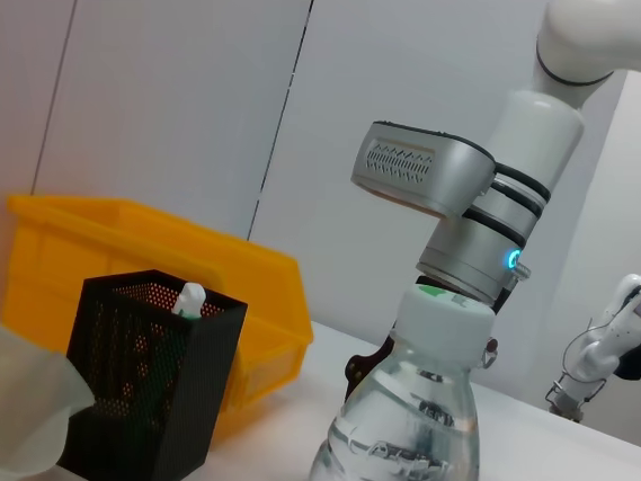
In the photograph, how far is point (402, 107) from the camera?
2.812ft

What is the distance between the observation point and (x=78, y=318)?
0.39 meters

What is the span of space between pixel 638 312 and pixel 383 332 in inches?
44.13

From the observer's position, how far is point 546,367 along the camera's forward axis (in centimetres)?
230.8

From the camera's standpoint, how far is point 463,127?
0.84 m

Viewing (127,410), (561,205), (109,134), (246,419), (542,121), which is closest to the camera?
(127,410)

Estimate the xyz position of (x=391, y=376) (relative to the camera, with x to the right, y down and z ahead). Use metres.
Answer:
(0.024, 0.046, 0.232)

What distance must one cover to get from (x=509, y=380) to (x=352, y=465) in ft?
2.16

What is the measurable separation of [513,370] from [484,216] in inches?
18.04

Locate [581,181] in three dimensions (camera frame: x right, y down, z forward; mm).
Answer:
(305, -68, 803)

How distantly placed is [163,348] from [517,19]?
2.061 ft

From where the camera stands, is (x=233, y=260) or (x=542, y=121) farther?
(x=233, y=260)

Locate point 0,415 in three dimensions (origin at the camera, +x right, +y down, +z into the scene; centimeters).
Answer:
(-18.2, 10.0, 39.7)

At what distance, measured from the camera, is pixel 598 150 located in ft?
2.60

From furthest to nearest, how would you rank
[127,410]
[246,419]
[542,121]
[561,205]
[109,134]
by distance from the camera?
[561,205] > [109,134] > [246,419] > [542,121] > [127,410]

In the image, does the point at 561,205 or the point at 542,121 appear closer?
the point at 542,121

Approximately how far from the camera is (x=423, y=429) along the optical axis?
22.1 centimetres

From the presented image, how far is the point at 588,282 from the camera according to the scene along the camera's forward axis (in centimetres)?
225.6

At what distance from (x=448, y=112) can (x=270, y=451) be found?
1.650ft

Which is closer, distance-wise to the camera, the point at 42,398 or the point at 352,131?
the point at 42,398

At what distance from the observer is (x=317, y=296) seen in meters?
0.90

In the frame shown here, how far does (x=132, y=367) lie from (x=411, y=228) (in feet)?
1.76

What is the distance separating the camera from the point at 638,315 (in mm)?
1738
